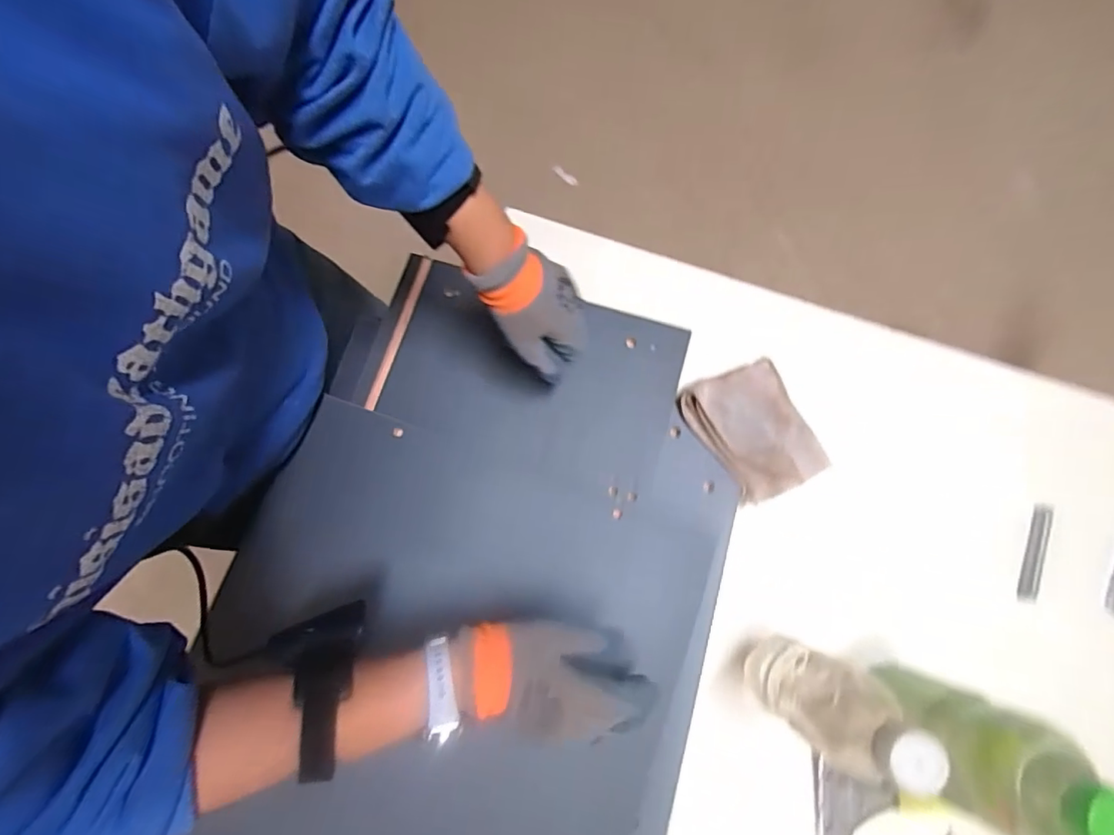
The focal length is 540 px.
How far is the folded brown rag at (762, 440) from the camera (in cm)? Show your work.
Edges: (716, 374), (786, 492)
True span ≈ 14.8 cm
Span in pixels = √((786 − 716)² + (492 − 374)²) = 137 px
Distance from the camera = focal length × true span / span in pixels = 540 × 14.8 / 137 = 58.3 cm
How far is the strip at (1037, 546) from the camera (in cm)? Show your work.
Edges: (1044, 504), (1024, 601)
True span ≈ 10.7 cm
Span in pixels = √((1044 − 1024)² + (601 − 504)²) = 99 px
Distance from the camera = focal length × true span / span in pixels = 540 × 10.7 / 99 = 58.4 cm
